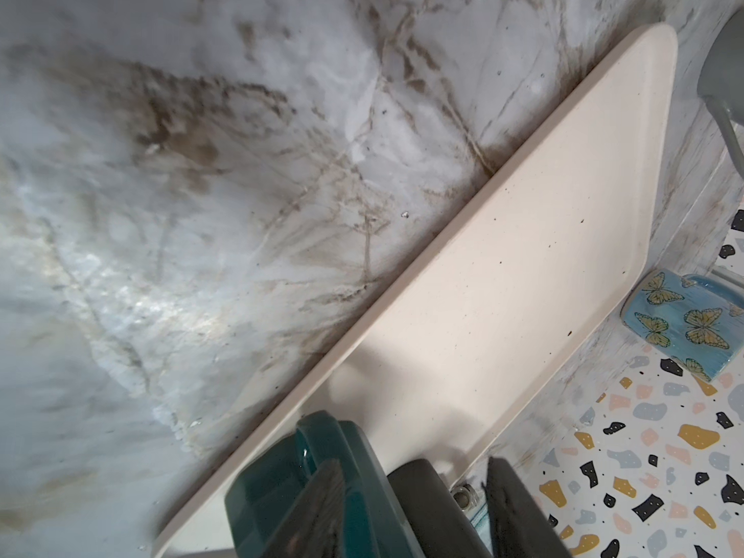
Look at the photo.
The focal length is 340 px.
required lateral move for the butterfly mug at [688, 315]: right
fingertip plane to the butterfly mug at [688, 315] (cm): 27
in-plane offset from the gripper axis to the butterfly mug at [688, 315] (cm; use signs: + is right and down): (31, 12)
